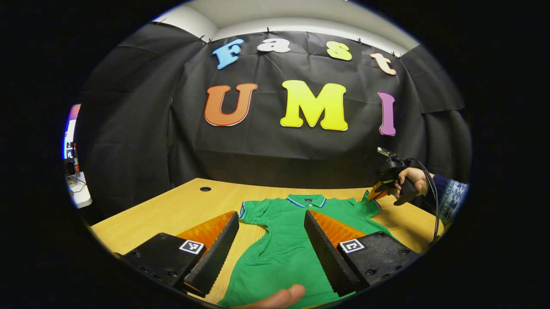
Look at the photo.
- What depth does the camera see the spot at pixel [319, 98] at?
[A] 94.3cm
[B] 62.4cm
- [B] 62.4cm
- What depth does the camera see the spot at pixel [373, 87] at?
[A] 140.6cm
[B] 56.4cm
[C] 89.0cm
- [B] 56.4cm
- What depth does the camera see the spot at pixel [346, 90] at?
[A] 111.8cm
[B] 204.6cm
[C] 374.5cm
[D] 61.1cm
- [D] 61.1cm
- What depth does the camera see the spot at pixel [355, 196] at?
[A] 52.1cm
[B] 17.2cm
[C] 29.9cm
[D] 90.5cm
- [A] 52.1cm
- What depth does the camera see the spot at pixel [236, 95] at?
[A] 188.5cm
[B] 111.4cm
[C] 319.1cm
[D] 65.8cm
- [D] 65.8cm
